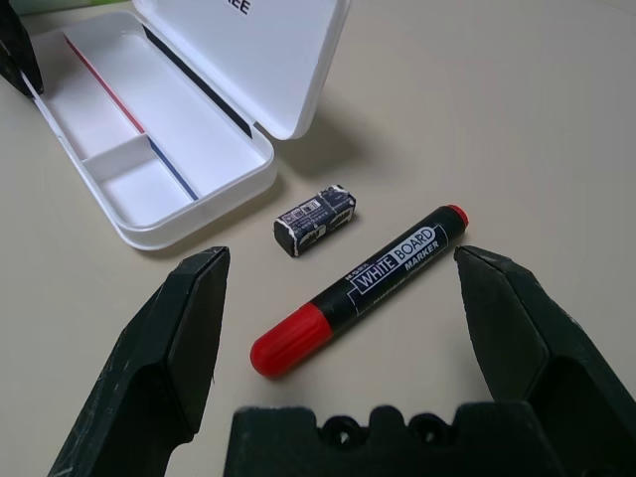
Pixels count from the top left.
[INFO] the stub at (315, 220) depth (from camera) (centimetres): 19.2
[INFO] the spot at (101, 439) depth (from camera) (centimetres): 6.0
[INFO] the spot at (443, 274) depth (from camera) (centimetres): 18.9
[INFO] the spot at (417, 265) depth (from camera) (centimetres): 18.2
[INFO] the marker at (359, 287) depth (from camera) (centimetres): 16.9
[INFO] the spot at (27, 98) depth (from camera) (centimetres): 25.6
[INFO] the stub at (315, 220) to the spot at (511, 441) straight line (centimetres): 14.4
